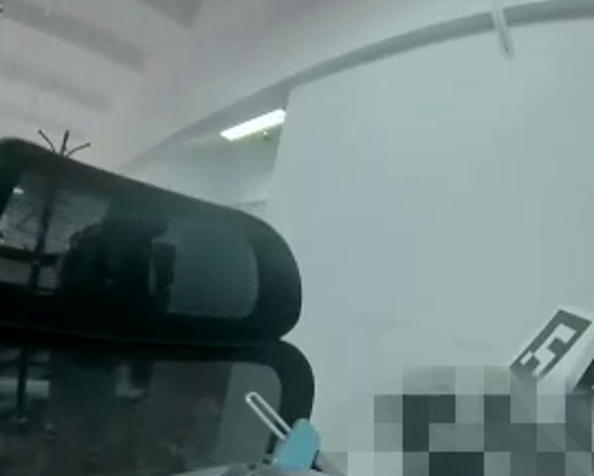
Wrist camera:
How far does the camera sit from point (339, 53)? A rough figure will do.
1.53 meters or so.
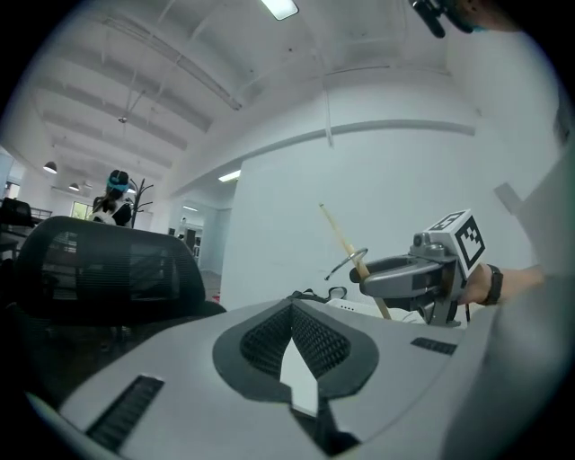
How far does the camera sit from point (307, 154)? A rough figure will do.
1.10 meters or so.
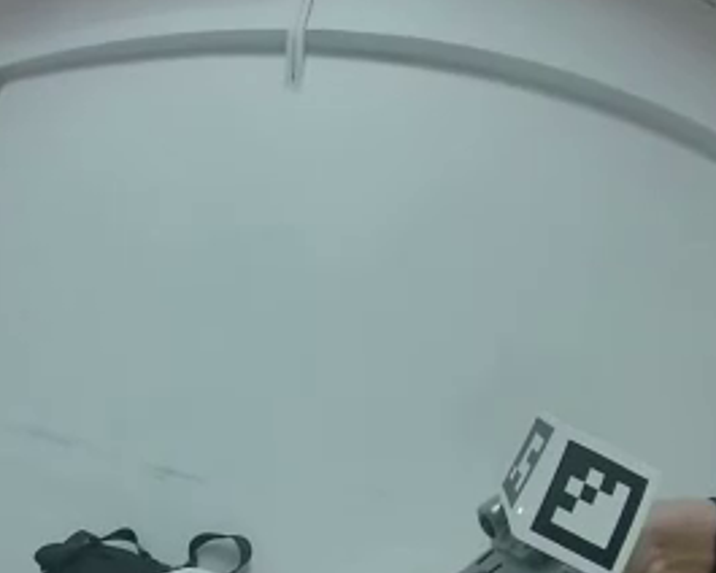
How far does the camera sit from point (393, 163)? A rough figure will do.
0.98 meters or so.
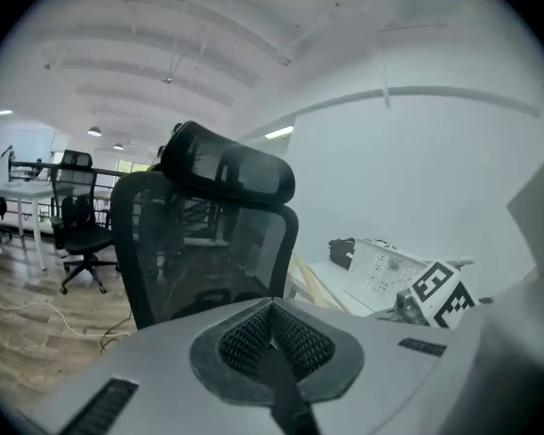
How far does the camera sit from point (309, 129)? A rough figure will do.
1.41 meters or so.
